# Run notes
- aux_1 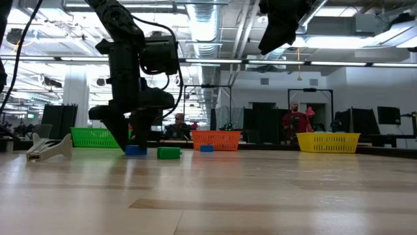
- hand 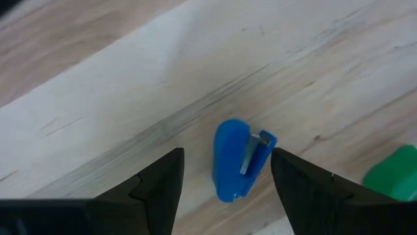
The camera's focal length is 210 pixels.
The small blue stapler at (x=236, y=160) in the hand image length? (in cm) Approximately 4.0 centimeters.
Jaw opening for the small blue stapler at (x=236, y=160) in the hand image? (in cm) Approximately 2.6 centimeters.
